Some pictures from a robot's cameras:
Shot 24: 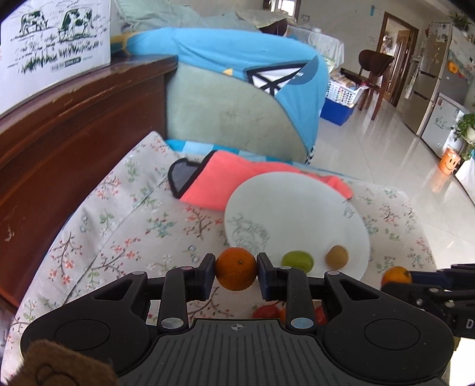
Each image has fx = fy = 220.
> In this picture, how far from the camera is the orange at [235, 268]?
13.0 centimetres
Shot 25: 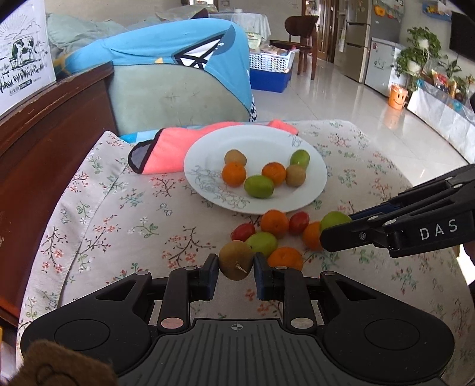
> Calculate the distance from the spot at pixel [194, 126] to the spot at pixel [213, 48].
18.0 centimetres
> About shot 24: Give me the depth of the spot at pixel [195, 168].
34.3 centimetres
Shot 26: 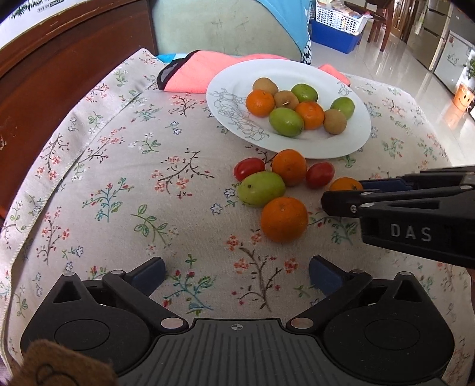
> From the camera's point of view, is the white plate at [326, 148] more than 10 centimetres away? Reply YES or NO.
YES
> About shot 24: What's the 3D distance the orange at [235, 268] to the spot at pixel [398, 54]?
545.2 centimetres
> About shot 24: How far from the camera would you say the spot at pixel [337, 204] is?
31.9 centimetres
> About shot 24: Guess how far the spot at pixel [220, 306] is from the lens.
20.7 centimetres
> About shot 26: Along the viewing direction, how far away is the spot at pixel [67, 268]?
14.5 centimetres
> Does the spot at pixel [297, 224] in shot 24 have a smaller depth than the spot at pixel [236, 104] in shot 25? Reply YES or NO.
YES
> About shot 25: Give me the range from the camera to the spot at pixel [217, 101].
43.9 centimetres
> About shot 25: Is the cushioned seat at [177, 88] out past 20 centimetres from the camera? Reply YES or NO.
YES
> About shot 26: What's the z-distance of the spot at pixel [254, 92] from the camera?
21.3 centimetres
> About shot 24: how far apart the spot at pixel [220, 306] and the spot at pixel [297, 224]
15.0 centimetres
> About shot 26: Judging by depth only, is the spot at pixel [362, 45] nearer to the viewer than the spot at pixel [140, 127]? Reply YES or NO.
NO
